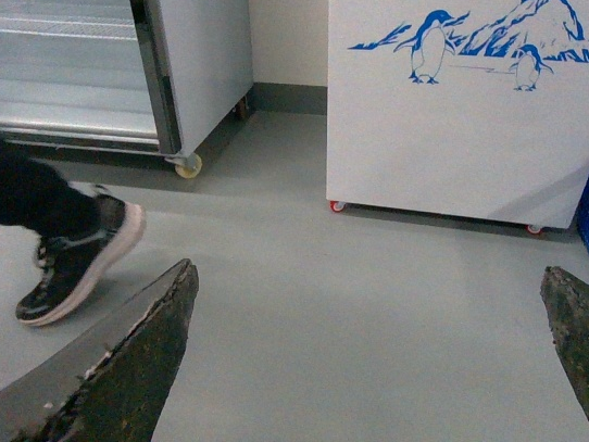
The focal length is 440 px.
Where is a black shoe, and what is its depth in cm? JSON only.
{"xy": [73, 263], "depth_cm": 75.4}
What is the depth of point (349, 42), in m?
0.76
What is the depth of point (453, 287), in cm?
81.2
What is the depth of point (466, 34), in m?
0.71
